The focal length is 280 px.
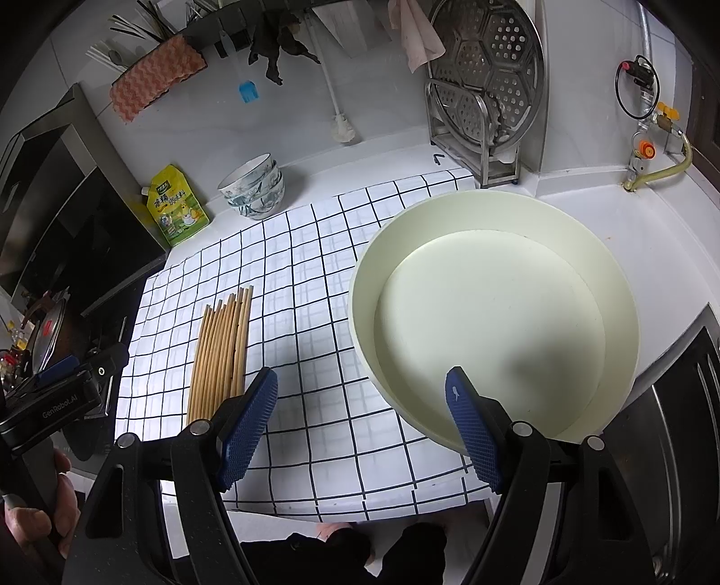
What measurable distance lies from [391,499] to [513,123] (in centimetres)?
46.6

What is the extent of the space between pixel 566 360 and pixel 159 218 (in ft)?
2.546

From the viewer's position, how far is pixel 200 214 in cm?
52.6

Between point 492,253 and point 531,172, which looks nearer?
point 492,253

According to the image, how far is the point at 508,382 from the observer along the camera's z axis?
0.219 meters

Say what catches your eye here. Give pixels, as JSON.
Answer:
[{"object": "large cream basin", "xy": [620, 288]}]

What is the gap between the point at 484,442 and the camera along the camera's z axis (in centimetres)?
7.3

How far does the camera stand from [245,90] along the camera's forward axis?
0.329 meters

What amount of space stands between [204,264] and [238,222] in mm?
122

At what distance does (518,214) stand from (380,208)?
0.214 metres

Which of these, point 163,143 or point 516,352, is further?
point 163,143

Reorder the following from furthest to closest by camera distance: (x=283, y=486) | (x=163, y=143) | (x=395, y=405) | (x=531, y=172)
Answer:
(x=163, y=143), (x=531, y=172), (x=283, y=486), (x=395, y=405)

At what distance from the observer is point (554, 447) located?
65 mm

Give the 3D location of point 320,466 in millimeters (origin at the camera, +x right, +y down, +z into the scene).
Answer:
(-40, 154, 234)

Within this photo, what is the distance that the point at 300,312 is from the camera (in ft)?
1.138

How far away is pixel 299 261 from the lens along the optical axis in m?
0.398

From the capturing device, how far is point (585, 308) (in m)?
0.233

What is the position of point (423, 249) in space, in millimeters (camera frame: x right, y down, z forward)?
(75, -69, 324)
